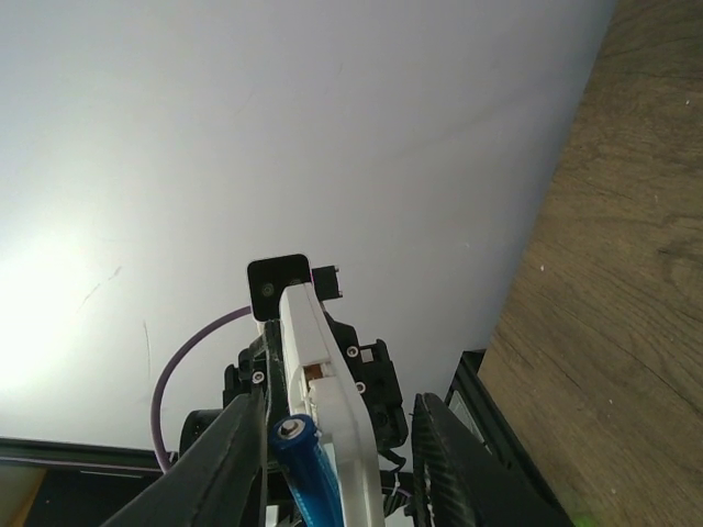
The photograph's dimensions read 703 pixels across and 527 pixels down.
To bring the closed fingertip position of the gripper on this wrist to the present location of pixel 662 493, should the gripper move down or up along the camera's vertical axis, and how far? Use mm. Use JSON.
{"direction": "down", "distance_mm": 153}

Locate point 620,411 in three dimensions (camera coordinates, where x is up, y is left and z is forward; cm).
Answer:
(-13.9, -25.4, 39.8)

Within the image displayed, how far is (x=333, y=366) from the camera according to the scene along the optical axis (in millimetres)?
113

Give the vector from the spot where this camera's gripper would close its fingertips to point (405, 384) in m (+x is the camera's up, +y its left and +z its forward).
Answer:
(-0.180, -0.098, 0.662)

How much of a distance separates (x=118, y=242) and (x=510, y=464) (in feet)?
2.02

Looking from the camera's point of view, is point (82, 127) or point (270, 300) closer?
point (270, 300)

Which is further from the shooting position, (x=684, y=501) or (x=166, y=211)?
(x=166, y=211)

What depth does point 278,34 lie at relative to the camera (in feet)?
1.75

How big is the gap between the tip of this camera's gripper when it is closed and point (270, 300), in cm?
19.0

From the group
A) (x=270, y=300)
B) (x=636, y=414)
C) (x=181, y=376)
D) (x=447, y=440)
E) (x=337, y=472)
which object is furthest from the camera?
(x=181, y=376)

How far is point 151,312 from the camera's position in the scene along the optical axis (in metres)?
0.66

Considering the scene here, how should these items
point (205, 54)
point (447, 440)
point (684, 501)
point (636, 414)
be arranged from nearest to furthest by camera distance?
point (447, 440), point (684, 501), point (636, 414), point (205, 54)

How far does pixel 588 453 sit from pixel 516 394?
0.14 metres

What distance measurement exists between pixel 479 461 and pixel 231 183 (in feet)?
1.91

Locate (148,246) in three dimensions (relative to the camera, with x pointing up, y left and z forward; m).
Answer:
(0.025, 0.293, 0.622)

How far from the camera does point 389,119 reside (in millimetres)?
582

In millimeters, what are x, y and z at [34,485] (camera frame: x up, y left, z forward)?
(-415, 588, 793)

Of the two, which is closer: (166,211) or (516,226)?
(166,211)

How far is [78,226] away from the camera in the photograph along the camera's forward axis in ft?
1.98

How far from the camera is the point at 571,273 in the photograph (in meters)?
0.49

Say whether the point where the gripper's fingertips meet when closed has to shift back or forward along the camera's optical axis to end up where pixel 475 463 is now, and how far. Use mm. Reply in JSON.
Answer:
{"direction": "back", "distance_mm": 33}

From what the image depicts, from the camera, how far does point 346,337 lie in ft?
0.77

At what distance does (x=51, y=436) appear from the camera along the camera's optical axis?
0.74 m

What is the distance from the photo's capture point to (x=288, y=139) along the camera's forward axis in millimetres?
582

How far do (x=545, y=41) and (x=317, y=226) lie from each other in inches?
15.53

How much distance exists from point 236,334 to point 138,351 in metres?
0.16

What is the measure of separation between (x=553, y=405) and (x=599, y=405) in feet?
0.23
